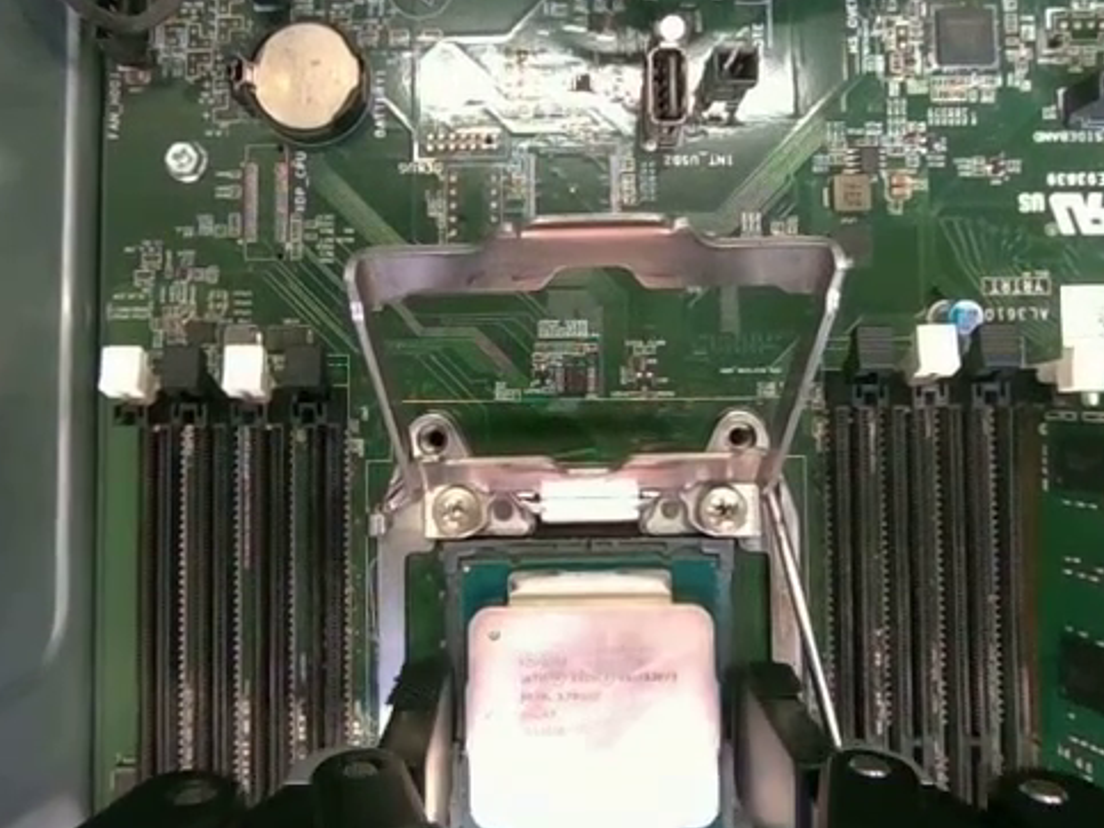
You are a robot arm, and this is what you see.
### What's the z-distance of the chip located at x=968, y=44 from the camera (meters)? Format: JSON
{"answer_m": 0.168}

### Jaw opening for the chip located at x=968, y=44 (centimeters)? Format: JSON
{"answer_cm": 1.1}

